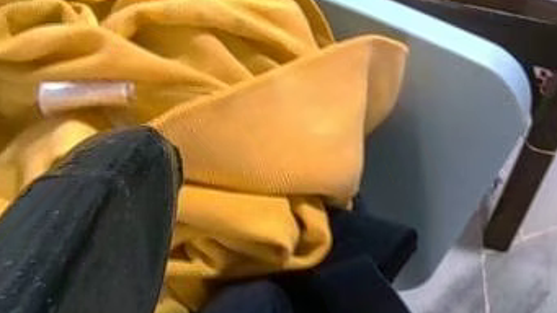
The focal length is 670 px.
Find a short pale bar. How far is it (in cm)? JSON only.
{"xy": [85, 96], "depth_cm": 22.1}
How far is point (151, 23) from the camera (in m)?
0.241
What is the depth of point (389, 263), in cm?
28.3
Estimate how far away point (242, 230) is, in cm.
22.0
